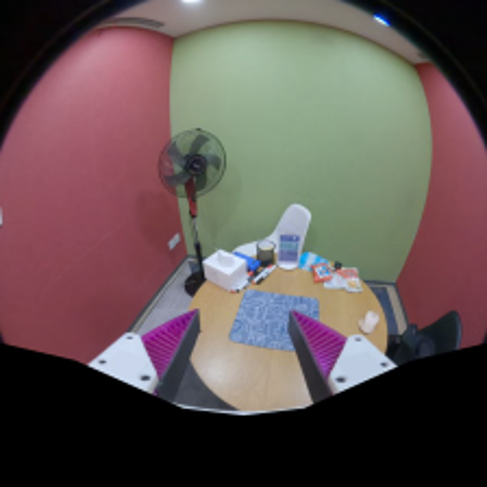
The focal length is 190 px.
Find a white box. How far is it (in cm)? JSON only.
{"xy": [225, 270], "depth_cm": 73.3}
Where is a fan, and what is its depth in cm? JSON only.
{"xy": [192, 164], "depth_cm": 103.0}
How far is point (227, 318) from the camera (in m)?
0.65
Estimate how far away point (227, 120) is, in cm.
129.0
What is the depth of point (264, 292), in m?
0.75
